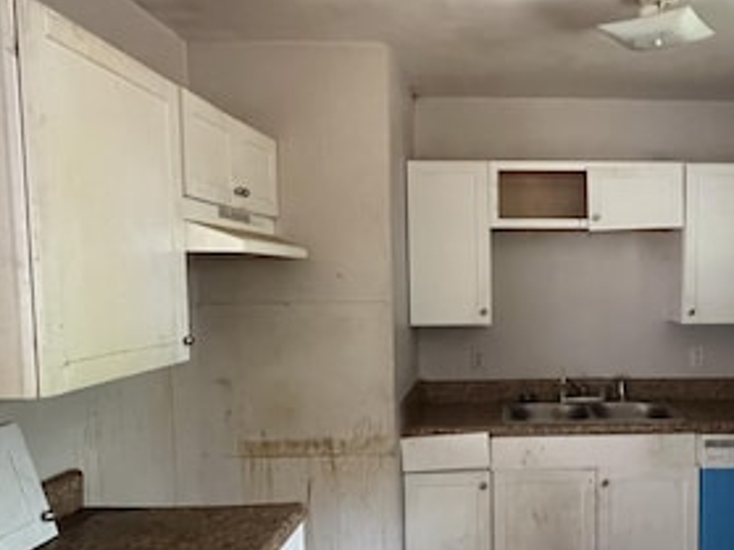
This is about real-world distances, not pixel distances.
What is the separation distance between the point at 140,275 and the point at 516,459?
1788 millimetres

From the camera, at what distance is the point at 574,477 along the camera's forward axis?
2.95 meters

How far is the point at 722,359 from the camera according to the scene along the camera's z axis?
3.39 meters

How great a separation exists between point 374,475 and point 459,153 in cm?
165

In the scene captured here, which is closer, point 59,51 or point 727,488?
point 59,51

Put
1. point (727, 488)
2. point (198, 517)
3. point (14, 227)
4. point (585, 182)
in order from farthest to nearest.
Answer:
1. point (585, 182)
2. point (727, 488)
3. point (198, 517)
4. point (14, 227)

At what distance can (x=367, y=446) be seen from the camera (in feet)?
9.56

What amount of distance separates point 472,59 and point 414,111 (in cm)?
69

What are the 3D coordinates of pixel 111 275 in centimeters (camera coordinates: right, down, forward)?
(-53, 1, 177)

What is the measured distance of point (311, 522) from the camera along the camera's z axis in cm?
296

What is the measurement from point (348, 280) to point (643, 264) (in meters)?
1.58

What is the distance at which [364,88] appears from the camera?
289cm

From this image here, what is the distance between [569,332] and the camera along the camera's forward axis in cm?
355

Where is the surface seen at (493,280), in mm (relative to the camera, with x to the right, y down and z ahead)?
(668, 30, 3608)

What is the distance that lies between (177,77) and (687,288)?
7.66 ft

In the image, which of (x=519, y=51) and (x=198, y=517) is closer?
(x=198, y=517)

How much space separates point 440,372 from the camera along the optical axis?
3664mm

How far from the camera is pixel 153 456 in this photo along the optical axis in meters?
2.75

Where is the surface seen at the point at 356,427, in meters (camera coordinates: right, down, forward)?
(-0.01, 0.62, 2.92)

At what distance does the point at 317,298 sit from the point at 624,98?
188 centimetres

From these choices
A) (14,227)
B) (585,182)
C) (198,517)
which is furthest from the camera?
(585,182)

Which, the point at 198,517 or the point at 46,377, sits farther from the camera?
the point at 198,517

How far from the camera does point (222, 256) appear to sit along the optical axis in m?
3.00
